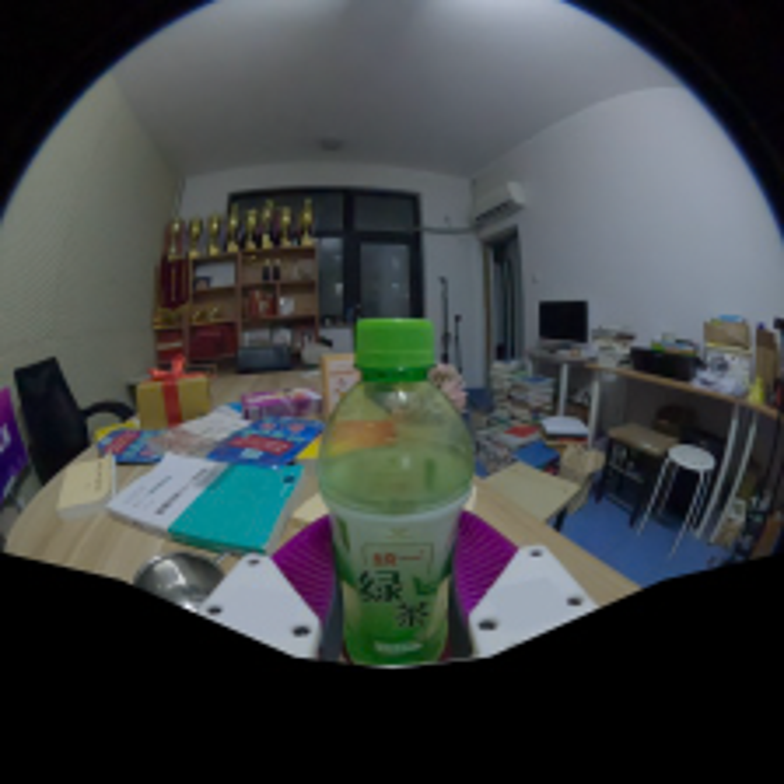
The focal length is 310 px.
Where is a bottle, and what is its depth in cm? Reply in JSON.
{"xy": [397, 460], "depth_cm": 9.0}
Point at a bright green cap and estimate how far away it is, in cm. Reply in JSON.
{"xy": [383, 344], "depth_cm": 9.7}
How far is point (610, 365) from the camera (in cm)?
151.3
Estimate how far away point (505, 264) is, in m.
3.237
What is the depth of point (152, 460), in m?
0.399
